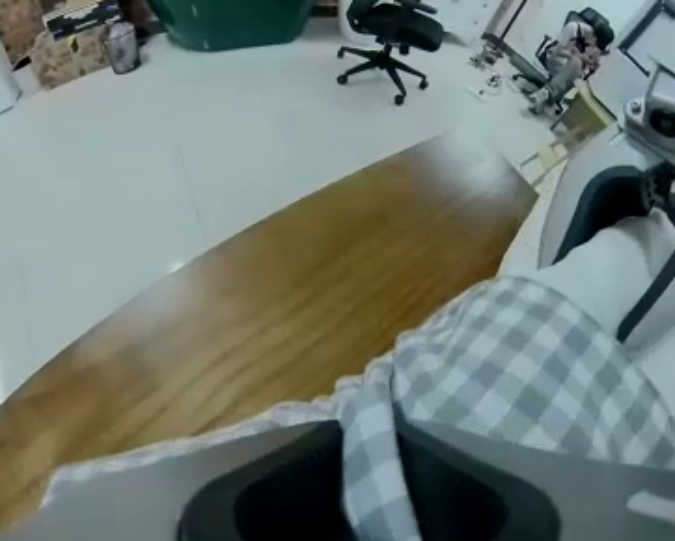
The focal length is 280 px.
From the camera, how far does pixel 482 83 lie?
219.0 centimetres

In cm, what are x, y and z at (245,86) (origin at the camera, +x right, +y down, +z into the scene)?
(-54.7, -106.9, 147.3)

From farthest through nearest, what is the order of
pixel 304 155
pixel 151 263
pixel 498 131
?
pixel 498 131
pixel 304 155
pixel 151 263

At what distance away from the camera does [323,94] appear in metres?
1.56

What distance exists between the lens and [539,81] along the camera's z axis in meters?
2.45

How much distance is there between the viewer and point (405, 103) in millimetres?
1686

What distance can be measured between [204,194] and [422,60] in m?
2.19

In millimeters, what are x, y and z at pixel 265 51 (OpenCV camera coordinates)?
(-517, -1521, 1690)

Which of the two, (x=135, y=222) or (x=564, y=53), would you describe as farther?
(x=564, y=53)

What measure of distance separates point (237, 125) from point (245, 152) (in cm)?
20.2

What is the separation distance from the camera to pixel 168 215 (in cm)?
104.6

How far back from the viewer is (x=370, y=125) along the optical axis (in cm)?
149.6

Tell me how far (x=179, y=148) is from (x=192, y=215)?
0.41 meters

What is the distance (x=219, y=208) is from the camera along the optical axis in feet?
3.60

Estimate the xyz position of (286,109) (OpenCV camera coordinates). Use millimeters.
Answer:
(-287, -879, 1436)

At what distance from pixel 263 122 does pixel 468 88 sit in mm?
1825

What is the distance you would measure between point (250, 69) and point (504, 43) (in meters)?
3.52

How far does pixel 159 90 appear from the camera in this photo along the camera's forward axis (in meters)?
1.36

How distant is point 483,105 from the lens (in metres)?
1.97

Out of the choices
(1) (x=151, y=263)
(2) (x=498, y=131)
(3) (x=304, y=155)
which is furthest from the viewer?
(2) (x=498, y=131)

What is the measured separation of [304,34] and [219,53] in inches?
28.48
